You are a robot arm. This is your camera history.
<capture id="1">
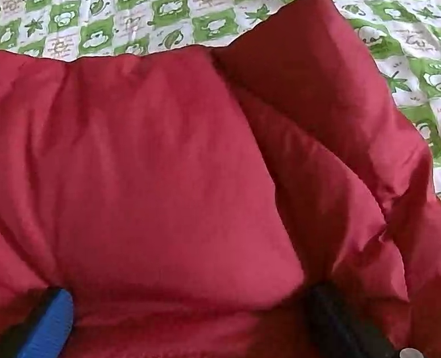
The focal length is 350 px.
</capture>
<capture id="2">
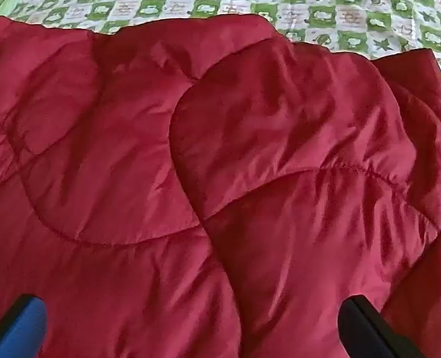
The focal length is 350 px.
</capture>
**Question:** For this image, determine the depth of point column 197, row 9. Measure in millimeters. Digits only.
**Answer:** 447

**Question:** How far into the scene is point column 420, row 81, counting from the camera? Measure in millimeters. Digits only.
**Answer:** 228

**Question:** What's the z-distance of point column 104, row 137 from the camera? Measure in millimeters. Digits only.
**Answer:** 201

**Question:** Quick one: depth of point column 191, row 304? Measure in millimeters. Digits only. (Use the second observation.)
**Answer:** 155

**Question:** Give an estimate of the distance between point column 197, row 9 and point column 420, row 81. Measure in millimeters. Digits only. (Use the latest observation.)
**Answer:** 327

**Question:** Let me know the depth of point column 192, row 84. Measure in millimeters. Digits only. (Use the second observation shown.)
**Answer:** 228

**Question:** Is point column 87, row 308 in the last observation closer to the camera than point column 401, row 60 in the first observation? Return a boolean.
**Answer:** true

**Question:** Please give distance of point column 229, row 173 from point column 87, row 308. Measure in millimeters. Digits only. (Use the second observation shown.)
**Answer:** 101

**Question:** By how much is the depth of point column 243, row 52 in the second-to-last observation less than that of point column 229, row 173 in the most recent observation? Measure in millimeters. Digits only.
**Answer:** 60

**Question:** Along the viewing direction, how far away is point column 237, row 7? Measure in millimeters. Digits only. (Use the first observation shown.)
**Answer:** 283

